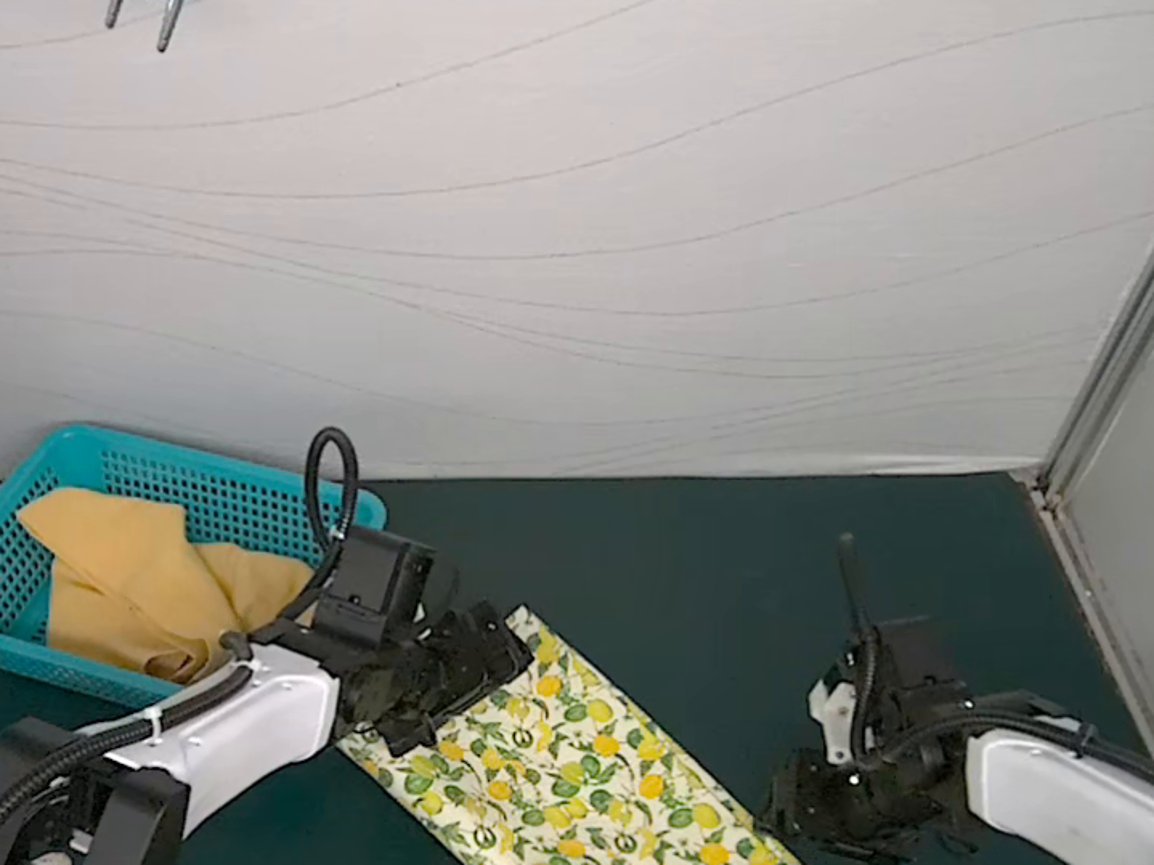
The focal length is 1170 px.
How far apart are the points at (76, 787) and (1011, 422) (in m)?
1.058
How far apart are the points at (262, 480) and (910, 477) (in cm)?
70.7
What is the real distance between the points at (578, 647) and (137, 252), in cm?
53.9
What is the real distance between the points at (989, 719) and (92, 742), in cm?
49.3
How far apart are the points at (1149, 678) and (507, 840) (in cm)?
67.8
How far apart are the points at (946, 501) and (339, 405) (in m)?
0.651
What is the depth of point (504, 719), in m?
1.035
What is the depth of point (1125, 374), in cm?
115.0
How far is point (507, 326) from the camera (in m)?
1.128
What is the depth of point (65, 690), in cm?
105.3
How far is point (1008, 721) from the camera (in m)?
0.653
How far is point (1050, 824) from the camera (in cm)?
61.5
